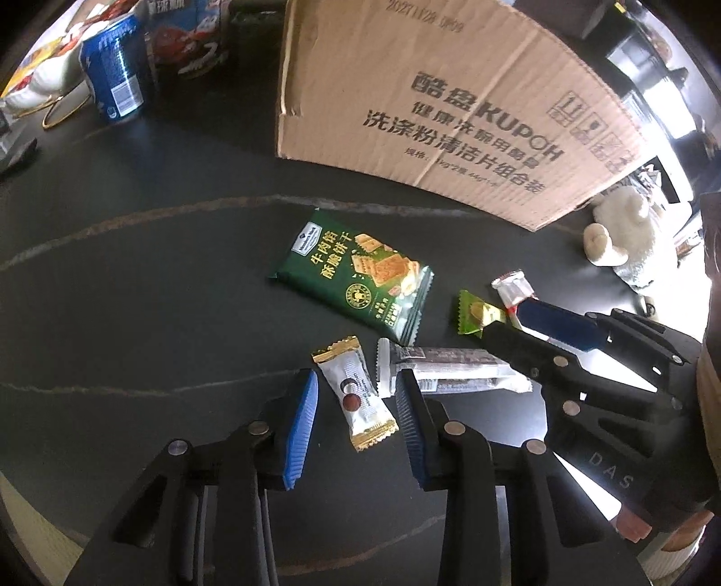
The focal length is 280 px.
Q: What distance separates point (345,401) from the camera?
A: about 13.5cm
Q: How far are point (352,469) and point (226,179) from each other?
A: about 19.8cm
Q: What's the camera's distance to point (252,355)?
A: about 13.8cm
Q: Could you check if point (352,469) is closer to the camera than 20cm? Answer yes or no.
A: yes
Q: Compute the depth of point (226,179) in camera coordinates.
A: about 15.9cm
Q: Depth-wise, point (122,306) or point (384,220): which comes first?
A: point (122,306)
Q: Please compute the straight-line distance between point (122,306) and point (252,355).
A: about 9.1cm
